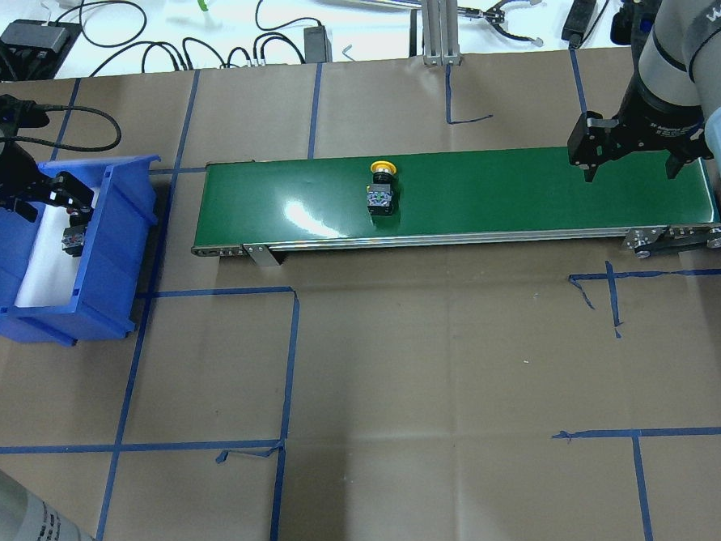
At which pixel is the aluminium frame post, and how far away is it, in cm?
(441, 48), 103.8 cm
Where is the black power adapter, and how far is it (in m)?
(318, 46), 1.209 m
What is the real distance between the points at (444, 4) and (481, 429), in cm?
69.2
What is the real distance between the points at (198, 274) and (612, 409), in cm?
67.1
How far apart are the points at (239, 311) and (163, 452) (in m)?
0.227
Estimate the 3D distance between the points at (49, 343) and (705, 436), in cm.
97.5
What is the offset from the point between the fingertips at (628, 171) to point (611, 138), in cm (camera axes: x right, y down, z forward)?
-4.1, -1.7, -7.2
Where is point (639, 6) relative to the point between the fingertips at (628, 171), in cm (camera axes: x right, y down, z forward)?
-3.4, -12.1, -13.2
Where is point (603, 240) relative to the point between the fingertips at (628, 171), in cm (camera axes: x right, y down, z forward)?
4.4, 5.7, 25.0
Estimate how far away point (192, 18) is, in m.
1.288
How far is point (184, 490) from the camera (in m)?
0.775
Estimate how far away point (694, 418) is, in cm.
77.9
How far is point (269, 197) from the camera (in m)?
0.891
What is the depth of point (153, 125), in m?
1.049
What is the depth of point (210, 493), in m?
0.774
